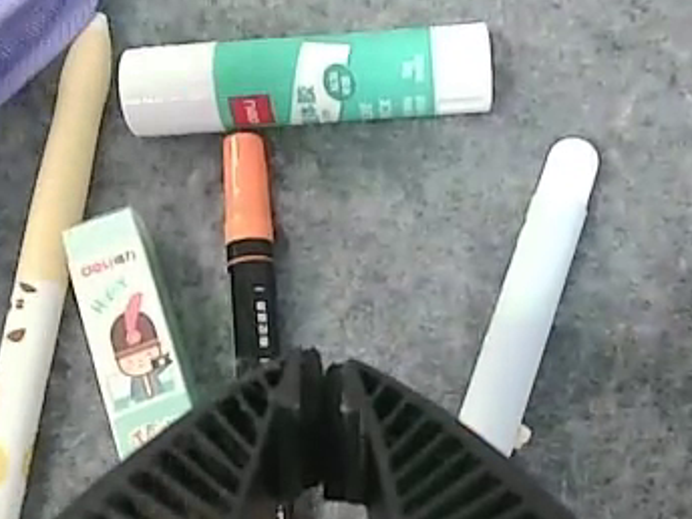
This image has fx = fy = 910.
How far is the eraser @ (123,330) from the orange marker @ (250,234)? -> 3.3 centimetres
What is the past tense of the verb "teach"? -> taught
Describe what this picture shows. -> Several pens, a glue stick and a small green box with a cartoon character lie on a speckled grey surface, with dark gripper fingers at the bottom edge.
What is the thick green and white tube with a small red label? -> It is a glue stick.
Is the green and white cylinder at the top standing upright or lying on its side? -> lying on its side
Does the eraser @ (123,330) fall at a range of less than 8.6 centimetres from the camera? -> no
